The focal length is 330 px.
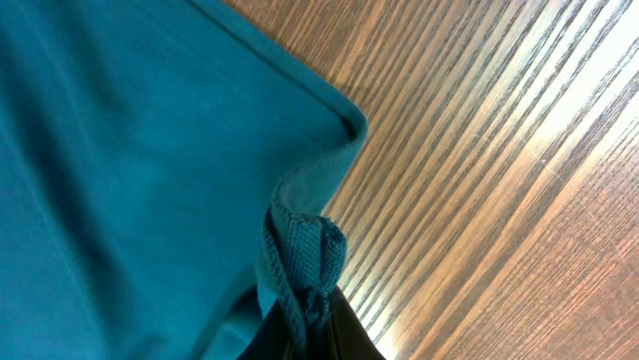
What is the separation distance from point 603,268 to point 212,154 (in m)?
0.239

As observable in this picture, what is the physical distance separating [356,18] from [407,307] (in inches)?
6.74

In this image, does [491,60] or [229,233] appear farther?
[229,233]

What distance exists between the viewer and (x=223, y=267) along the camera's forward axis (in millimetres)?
204

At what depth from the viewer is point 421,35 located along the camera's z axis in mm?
164

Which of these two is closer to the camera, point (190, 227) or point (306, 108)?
point (306, 108)

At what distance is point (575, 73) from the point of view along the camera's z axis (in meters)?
0.164

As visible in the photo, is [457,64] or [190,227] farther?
[190,227]

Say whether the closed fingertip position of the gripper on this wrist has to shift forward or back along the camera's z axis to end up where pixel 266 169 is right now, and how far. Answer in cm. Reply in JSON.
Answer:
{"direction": "forward", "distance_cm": 9.3}

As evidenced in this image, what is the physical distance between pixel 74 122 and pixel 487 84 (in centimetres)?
23.1

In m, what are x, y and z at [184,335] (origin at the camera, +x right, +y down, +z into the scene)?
(-0.091, 0.107, 0.220)

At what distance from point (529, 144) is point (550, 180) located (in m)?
0.025

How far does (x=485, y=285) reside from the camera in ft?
0.643

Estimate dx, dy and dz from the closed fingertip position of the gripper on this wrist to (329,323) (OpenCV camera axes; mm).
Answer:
(3, -5, -27)

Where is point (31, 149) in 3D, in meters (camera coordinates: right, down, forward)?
(-0.171, -0.017, 0.192)

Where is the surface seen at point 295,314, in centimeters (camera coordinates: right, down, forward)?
(-0.5, 3.0, 7.0)

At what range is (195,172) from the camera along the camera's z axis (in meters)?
0.190

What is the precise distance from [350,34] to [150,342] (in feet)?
0.782

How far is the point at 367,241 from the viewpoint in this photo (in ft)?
0.637

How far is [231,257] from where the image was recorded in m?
0.201

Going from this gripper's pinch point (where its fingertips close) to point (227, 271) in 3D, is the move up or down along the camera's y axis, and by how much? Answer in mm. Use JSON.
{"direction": "down", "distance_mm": 24}

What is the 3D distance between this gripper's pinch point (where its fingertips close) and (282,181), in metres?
0.094

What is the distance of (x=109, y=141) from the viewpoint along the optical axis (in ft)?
0.614

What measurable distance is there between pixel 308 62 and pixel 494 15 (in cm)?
9.6

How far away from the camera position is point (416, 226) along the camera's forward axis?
0.622ft
